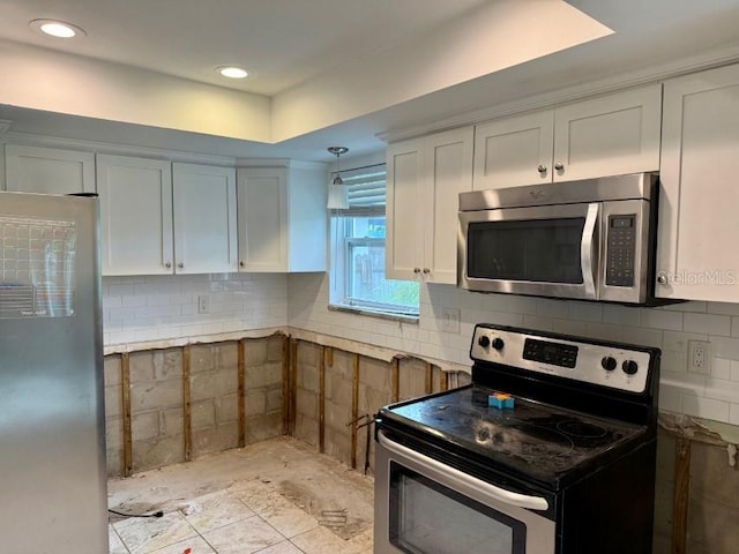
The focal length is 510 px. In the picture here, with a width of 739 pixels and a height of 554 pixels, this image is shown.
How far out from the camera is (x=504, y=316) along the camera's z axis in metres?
2.45

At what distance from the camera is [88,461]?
2.14 metres

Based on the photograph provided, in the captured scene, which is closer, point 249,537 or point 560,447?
point 560,447

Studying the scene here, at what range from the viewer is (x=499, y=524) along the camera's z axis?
5.16 ft

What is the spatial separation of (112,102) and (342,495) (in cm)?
250

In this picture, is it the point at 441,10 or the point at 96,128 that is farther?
the point at 96,128

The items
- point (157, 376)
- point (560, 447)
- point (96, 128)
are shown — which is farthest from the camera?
point (157, 376)

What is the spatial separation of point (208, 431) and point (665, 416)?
9.66 ft

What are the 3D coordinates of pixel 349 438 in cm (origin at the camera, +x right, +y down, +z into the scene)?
(-14, 110, 347)

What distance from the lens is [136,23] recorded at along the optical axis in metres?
1.98

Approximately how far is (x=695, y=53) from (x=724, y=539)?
1631 millimetres

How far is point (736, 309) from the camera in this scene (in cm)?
173

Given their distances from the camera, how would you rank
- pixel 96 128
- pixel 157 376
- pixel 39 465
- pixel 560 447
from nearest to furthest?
pixel 560 447
pixel 39 465
pixel 96 128
pixel 157 376

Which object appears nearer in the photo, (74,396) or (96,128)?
(74,396)

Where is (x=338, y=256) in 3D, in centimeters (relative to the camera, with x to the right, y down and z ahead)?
(-22, -15, 369)

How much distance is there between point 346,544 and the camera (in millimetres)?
2596

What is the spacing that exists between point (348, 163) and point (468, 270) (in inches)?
64.9

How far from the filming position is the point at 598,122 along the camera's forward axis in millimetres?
1801

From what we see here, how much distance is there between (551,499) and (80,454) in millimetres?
1849

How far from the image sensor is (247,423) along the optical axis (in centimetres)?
385

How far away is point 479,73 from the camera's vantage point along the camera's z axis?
1817mm

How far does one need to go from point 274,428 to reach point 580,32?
3417mm

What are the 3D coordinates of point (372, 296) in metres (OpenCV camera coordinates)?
(0.02, 0.13, 3.46)
